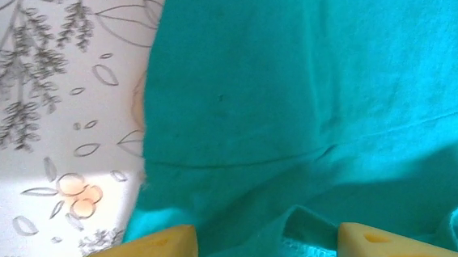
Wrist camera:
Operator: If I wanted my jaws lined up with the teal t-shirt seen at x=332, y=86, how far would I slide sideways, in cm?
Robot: 2.5 cm right.
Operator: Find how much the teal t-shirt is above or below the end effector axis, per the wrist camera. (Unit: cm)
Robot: 3.2 cm up.
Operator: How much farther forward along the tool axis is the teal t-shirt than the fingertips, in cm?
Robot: Approximately 4.4 cm.
